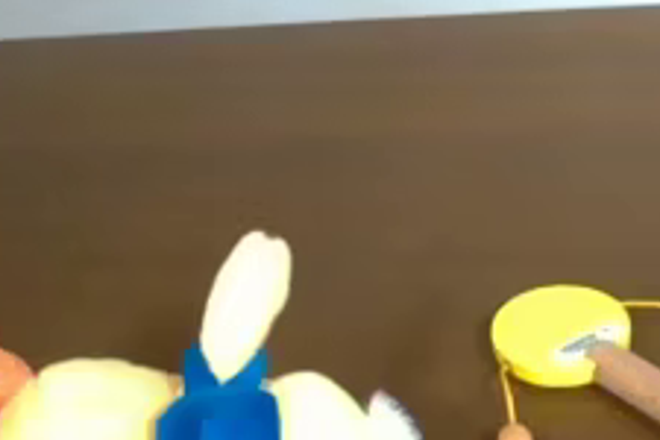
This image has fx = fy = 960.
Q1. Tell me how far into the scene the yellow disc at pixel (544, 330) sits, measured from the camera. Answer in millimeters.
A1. From the lens, the yellow disc at pixel (544, 330) is about 343 millimetres away.

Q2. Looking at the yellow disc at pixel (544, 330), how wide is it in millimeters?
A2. From the image, the width of the yellow disc at pixel (544, 330) is estimated at 49 millimetres.

